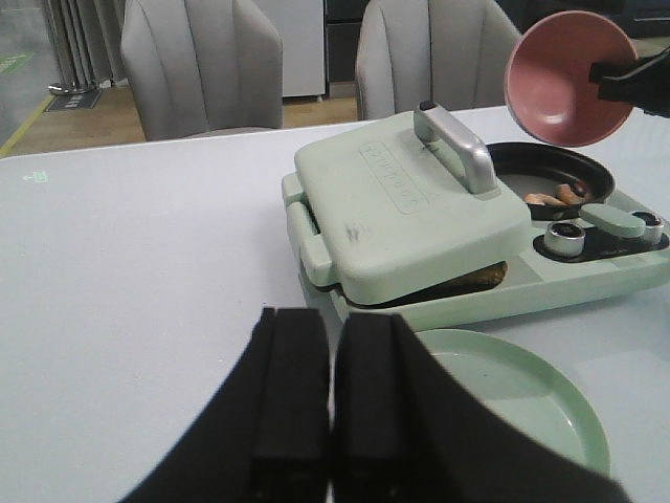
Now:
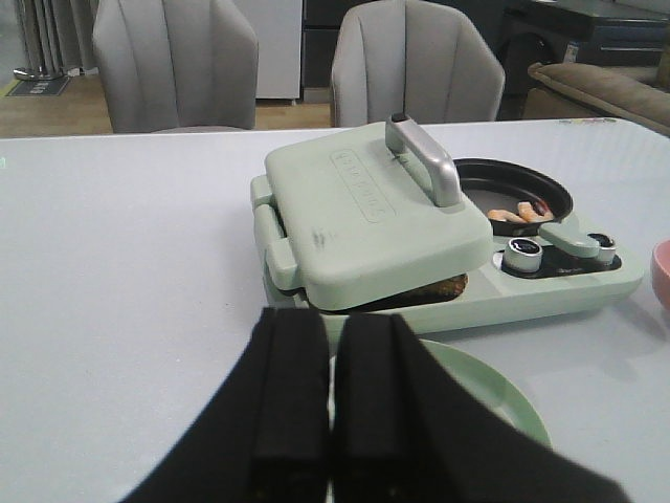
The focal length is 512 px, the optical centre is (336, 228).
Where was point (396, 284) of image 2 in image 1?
[433, 275]
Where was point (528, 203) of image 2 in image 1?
[566, 185]
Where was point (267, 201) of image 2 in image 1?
[298, 199]
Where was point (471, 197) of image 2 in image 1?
[507, 182]
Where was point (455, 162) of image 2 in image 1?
[488, 147]
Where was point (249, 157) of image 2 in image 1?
[279, 156]
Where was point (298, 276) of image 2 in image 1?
[334, 271]
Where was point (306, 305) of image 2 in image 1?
[342, 300]
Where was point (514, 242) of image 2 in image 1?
[554, 226]
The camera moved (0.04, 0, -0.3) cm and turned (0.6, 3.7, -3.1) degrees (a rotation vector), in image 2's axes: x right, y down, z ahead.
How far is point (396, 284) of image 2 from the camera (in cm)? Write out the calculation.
Same point in image 1: (433, 275)
Lens distortion: small
Corrected for the turn = (433, 275) rotated by (-0.6, -3.7, 3.1) degrees = (396, 284)
Disparity in x = 396 - 396 = 0 px, too small to triangulate
Estimated depth ~ 41.4 cm
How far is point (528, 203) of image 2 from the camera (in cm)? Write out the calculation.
Same point in image 1: (566, 185)
Lens distortion: small
Corrected for the turn = (566, 185) rotated by (-0.6, -3.7, 3.1) degrees = (529, 203)
Disparity in x = 529 - 528 = 1 px, too small to triangulate
Estimated depth ~ 59.4 cm
